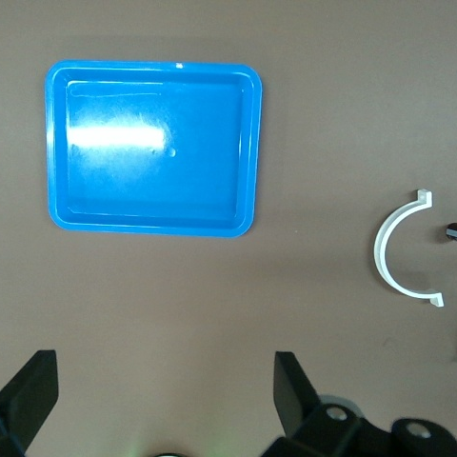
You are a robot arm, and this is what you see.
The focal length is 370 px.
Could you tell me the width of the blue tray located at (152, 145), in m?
I'd estimate 0.331 meters.
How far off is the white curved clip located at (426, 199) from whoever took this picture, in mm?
About 577 millimeters.
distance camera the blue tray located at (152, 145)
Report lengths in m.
Approximately 0.601 meters.
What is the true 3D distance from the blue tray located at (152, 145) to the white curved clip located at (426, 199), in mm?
approx 442 millimeters
